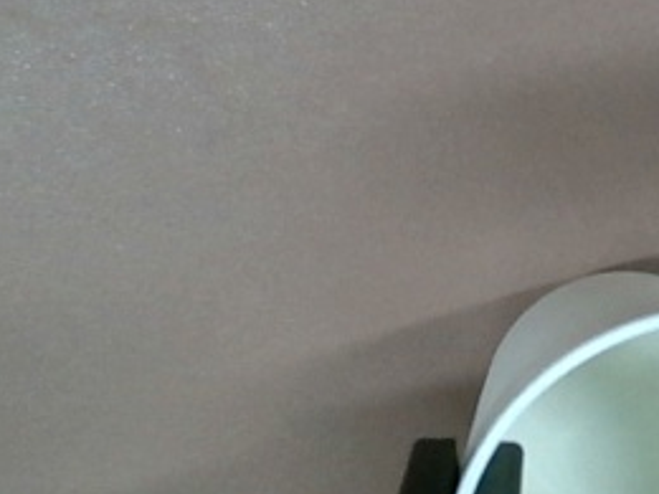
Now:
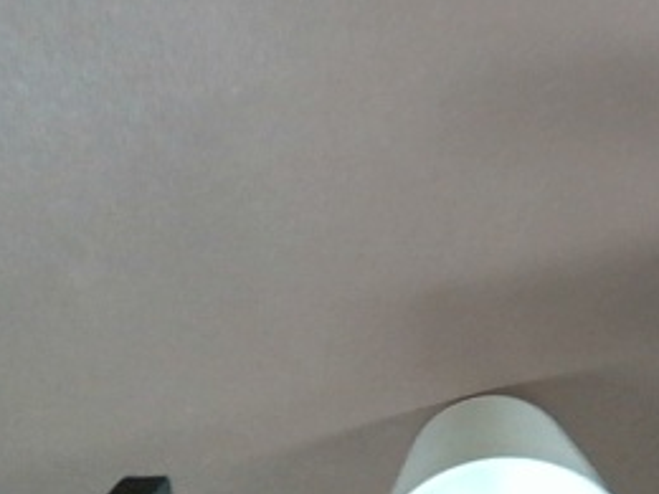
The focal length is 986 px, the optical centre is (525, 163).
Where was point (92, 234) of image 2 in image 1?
out of view
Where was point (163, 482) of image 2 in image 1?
on the gripper
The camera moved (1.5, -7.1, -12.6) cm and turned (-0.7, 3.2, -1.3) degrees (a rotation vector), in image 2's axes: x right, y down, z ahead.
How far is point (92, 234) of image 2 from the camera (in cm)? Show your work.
Match in image 1: out of view, so can't triangulate
Depth by eye ≈ 32.4 cm
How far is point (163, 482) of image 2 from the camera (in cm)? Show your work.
Match in image 1: it moves with the camera, so can't triangulate
Depth by eye ≈ 15.0 cm
